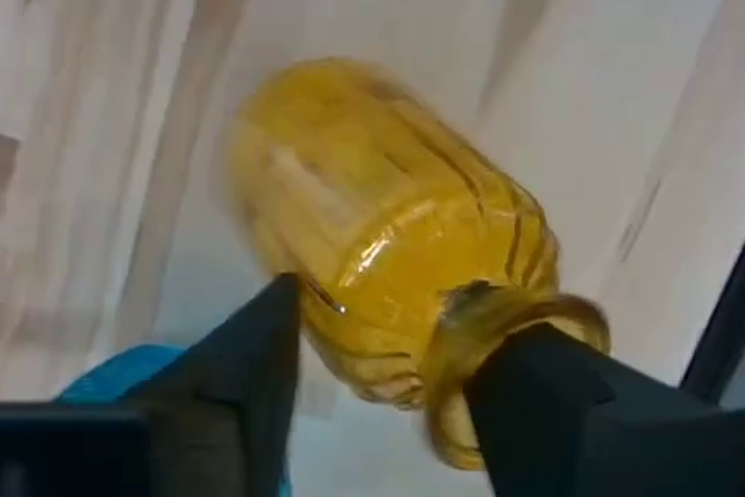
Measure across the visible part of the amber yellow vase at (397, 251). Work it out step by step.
Physical span ≈ 4.8 cm
Edge pixels: (308, 334), (491, 165)
Span in pixels = √((491 - 308)² + (334 - 165)²) = 249 px
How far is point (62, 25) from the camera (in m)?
0.167
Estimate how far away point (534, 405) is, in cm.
7.1
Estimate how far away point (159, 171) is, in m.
0.180
